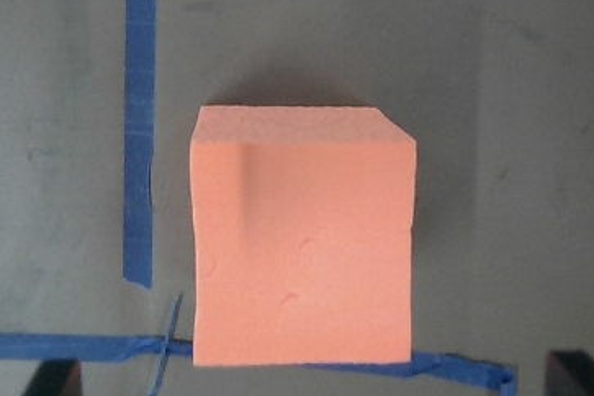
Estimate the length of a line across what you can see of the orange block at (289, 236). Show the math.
True size ≈ 5.6 cm
Edge pixels: (195, 236), (409, 236)
Apparent size = 409 − 195 = 214 px
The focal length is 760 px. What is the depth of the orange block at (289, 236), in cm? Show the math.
Depth = focal length × true size / apparent size = 760 × 5.6 / 214 = 19.9 cm
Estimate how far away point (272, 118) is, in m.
0.232
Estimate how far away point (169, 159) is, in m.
0.257
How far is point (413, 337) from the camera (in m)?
0.268
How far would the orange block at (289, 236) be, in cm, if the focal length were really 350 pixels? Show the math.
Depth = focal length × true size / apparent size = 350 × 5.6 / 214 = 9.2 cm
